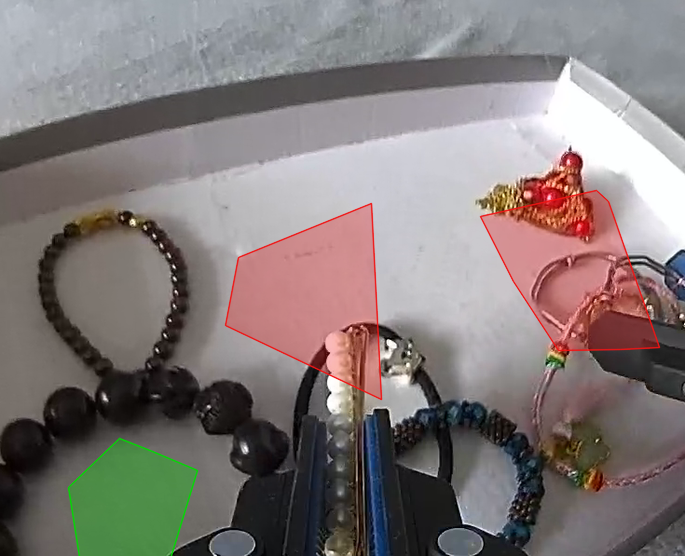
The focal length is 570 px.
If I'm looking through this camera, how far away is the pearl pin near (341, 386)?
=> 0.13 metres
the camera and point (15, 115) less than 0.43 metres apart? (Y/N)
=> Y
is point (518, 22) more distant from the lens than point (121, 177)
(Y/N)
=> Y
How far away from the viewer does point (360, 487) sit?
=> 0.11 metres
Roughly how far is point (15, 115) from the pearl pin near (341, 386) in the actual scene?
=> 0.23 metres
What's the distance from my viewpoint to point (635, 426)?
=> 0.16 metres
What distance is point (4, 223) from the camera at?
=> 0.19 metres
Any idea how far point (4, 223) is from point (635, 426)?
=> 0.23 metres
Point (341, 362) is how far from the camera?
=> 0.14 metres
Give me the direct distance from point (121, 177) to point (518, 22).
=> 0.33 metres
